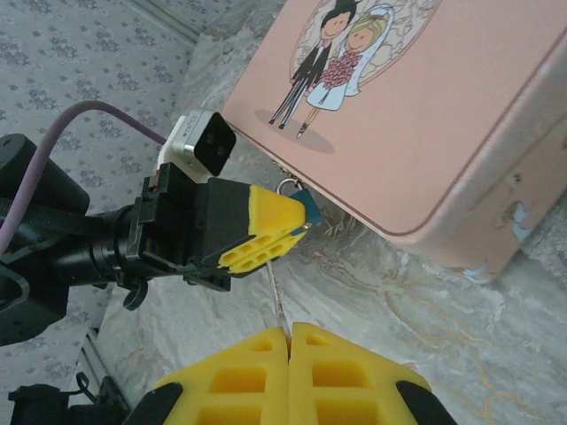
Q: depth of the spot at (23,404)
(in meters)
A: Estimated at 0.416m.
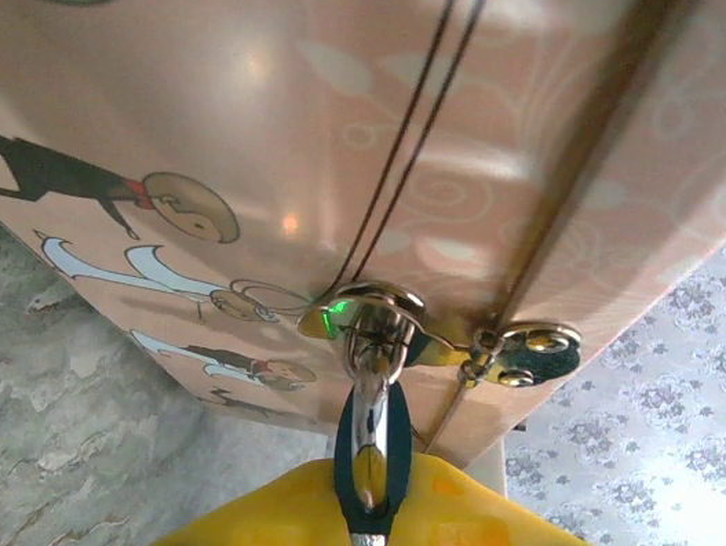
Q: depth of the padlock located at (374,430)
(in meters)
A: Estimated at 0.075m.
